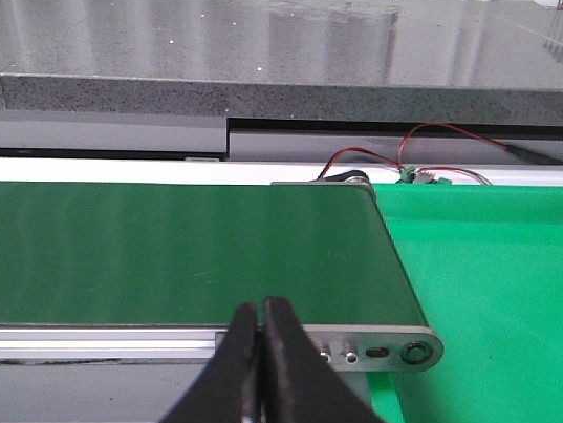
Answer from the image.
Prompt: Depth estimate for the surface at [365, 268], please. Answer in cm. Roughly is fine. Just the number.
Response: 31

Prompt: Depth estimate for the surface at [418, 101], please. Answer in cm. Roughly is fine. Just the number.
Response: 54

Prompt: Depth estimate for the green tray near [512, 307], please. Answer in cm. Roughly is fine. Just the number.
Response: 39

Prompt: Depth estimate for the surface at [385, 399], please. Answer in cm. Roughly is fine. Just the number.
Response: 28

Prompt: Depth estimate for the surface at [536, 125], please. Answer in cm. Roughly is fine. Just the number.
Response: 56

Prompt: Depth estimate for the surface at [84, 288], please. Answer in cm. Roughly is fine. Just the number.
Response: 28

